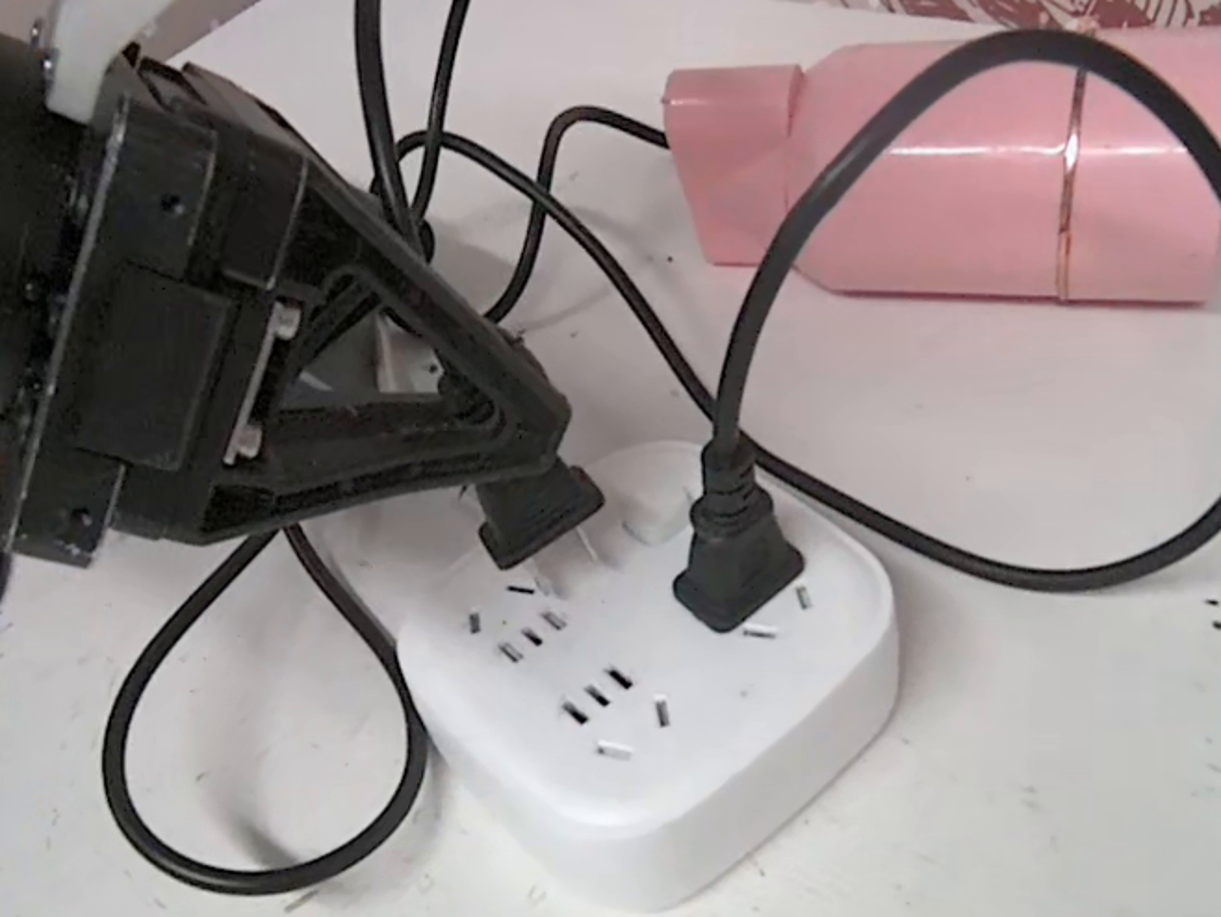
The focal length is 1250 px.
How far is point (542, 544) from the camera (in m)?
0.28
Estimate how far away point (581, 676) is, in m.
0.28
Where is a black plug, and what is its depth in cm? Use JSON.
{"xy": [746, 555], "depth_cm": 27.2}
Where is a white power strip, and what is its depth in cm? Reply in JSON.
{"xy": [646, 734], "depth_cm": 26.2}
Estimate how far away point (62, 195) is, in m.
0.19
